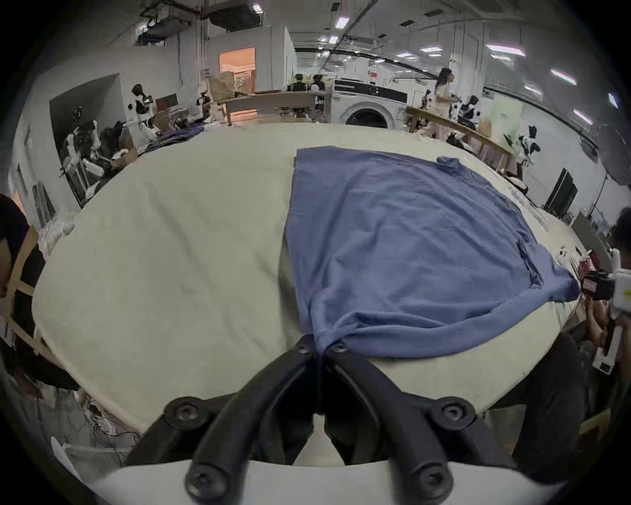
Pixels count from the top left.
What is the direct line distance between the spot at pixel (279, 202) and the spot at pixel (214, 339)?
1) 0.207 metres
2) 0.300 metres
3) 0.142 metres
1) 0.207 metres
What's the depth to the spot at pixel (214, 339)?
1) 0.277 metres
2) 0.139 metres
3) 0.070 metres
2) 0.139 metres
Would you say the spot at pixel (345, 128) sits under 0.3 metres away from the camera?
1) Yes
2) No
2) No
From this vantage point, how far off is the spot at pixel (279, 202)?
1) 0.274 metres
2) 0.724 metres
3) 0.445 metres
1) 0.274 metres
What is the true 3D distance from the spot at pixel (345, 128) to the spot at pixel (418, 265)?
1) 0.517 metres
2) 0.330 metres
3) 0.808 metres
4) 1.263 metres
3) 0.808 metres
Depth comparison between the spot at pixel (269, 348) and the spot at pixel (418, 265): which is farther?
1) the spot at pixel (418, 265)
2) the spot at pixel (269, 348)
1) the spot at pixel (418, 265)
